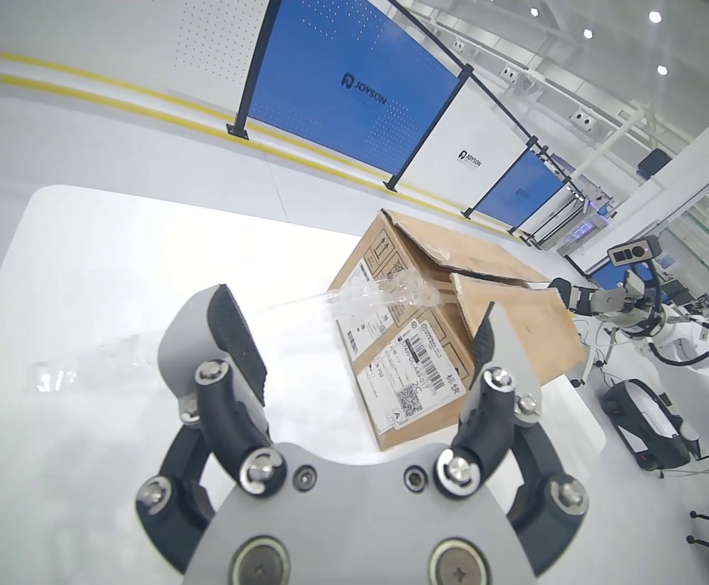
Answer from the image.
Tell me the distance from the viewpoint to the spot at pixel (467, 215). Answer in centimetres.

346

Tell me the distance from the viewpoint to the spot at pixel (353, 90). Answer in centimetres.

187

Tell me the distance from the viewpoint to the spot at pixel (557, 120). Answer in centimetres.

488

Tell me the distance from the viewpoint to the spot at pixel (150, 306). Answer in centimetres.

27

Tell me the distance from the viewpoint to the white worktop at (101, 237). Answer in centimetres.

29

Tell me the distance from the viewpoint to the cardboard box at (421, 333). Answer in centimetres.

26

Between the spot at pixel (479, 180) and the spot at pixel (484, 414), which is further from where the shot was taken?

spot at pixel (479, 180)

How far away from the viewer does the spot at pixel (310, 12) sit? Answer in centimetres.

144

